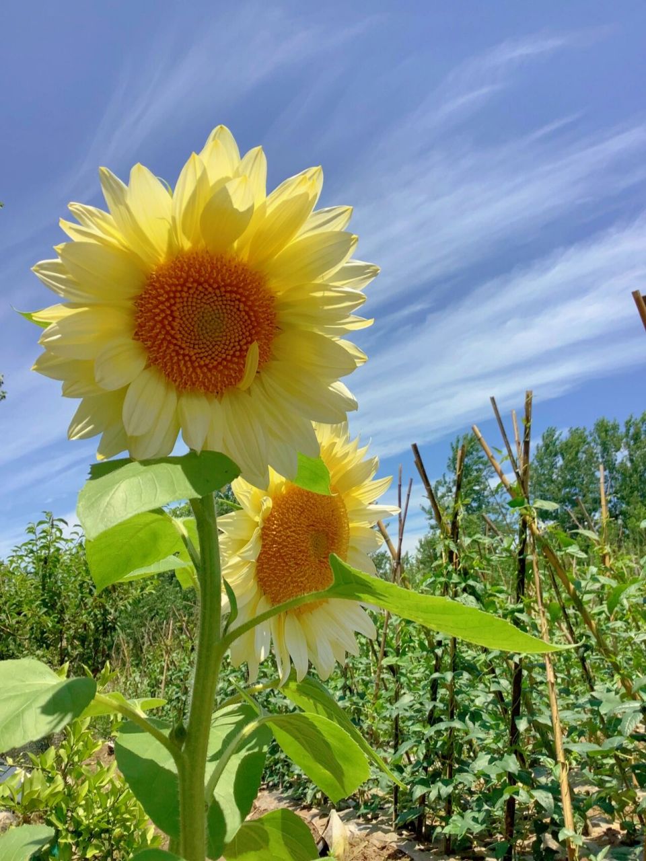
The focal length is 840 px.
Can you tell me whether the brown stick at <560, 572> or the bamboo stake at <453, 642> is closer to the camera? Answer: The brown stick is nearer the lens.
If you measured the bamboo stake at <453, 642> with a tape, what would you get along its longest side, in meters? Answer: Probably 2.02 metres.
